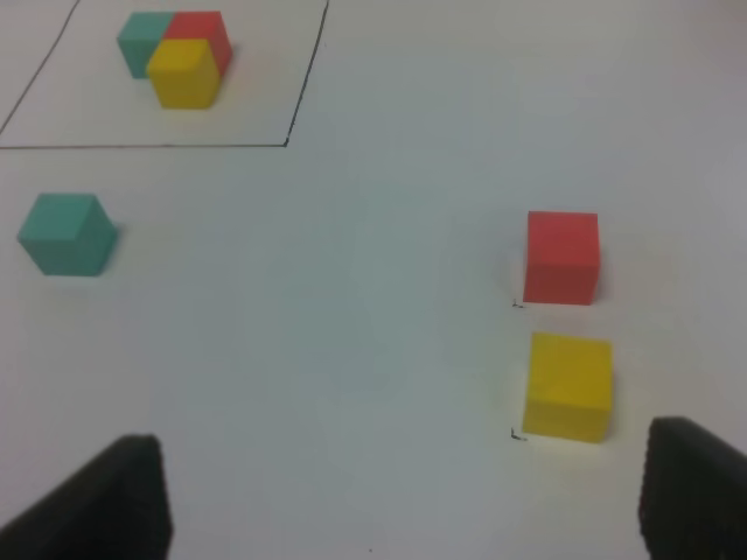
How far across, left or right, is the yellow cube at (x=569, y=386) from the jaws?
It comes to 8.7cm to the right.
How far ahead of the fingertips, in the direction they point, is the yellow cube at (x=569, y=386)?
Around 18.2cm forward.
